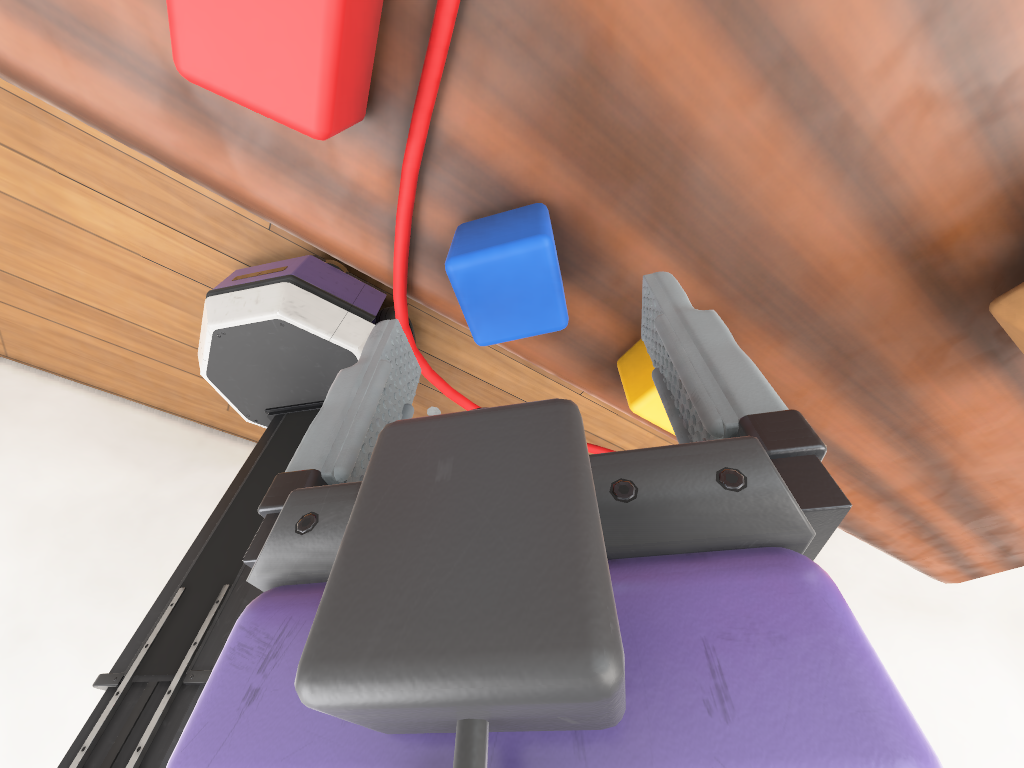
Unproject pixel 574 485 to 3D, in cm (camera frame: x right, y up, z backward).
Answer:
(0.7, -1.2, -4.5)

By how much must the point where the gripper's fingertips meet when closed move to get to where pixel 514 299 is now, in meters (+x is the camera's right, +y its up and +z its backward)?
(-0.003, 0.016, -0.023)

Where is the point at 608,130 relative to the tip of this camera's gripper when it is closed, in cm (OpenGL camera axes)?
(4.0, 9.3, -2.0)

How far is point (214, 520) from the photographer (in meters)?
0.785

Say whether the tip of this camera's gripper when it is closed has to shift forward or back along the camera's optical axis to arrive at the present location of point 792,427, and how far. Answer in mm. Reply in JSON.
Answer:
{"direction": "back", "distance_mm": 77}

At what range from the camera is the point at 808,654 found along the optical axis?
0.150ft

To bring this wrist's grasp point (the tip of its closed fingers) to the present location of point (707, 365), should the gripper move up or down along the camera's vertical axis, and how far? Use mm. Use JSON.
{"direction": "down", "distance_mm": 18}

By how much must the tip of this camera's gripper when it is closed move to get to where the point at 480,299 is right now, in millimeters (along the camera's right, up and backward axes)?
(-19, 16, -23)

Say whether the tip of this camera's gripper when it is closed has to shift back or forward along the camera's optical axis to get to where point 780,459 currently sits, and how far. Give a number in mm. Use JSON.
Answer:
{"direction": "back", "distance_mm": 80}

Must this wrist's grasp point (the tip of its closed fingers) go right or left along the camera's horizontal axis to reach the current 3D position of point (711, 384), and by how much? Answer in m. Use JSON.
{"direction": "right", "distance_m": 0.045}

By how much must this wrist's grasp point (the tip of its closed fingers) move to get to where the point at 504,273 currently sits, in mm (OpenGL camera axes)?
(-7, 26, -14)

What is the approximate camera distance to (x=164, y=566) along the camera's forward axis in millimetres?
1148

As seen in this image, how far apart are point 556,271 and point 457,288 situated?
4.6 cm

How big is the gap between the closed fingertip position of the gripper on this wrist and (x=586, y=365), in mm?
124

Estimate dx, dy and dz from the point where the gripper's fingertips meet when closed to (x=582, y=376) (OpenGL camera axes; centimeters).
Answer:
(4.7, -1.8, -12.1)

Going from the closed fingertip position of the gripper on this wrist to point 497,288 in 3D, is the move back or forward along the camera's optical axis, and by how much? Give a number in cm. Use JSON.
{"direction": "forward", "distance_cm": 1.9}

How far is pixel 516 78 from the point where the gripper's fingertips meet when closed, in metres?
0.108

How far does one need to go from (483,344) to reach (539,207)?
0.073m

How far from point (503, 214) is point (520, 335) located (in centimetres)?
6.2

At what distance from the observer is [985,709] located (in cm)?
109.2
